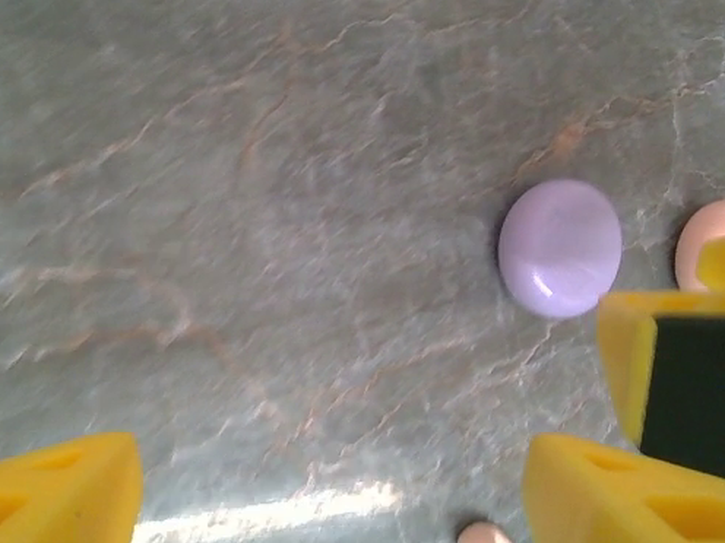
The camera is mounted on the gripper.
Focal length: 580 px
Q1. Is the spot at (551, 521) or the spot at (34, 330) the nearer one?
A1. spot at (551, 521)

Q2. How far apart are the spot at (198, 275) and the spot at (271, 102) in real space, point to point in cm?
A2. 5.5

Q3. Tell me: the spot at (198, 275) or the spot at (564, 429), which is nearer the camera?
A3. spot at (198, 275)

Q4. So how far away from us is the spot at (271, 102) in this picture in cm?
A4. 16.8

Q5. So how far away from us is the spot at (179, 237) in this picture in cm?
A5. 16.1

